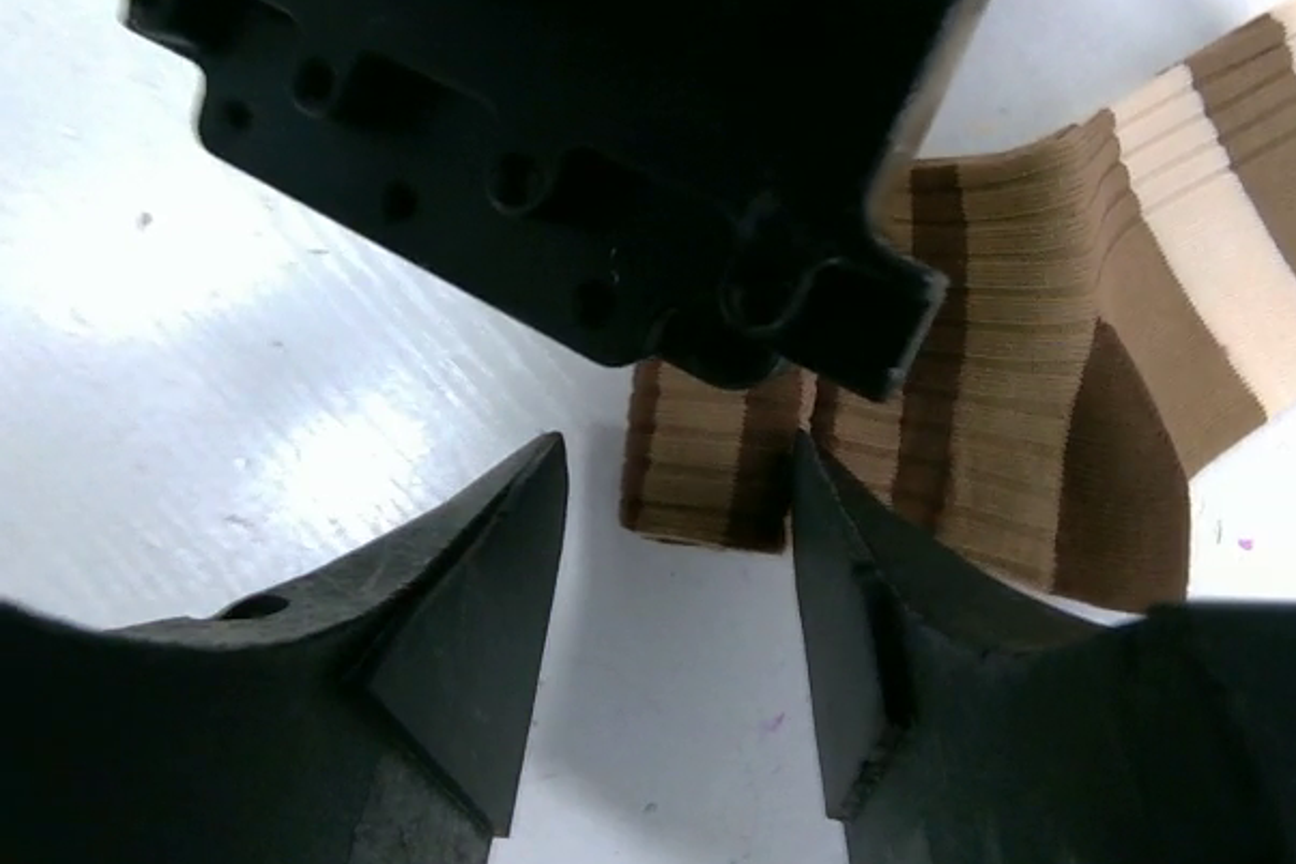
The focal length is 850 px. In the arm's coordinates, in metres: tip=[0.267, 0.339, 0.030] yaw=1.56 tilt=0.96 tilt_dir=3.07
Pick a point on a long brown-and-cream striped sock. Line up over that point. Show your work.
Long brown-and-cream striped sock: at (1163, 263)
Where the gripper would land: (673, 457)
Error right in the image ≈ 0.104 m
Error up in the image ≈ 0.040 m
Image right, in the arm's axes = (cos(yaw), sin(yaw)) = (cos(1.56), sin(1.56)) = (0.011, 1.000)
Image up, in the arm's axes = (-sin(yaw), cos(yaw)) = (-1.000, 0.011)
Move = error right × image right + error up × image up = 0.104 × (0.011, 1.000) + 0.040 × (-1.000, 0.011) = (-0.039, 0.104) m
Goal = tip + move = (0.267, 0.339) + (-0.039, 0.104) = (0.228, 0.443) m
Distance to move = √((-0.039)² + 0.104²) = 0.111 m
Already lined up (within 0.02 m)? 0.111 ≥ 0.02, so no
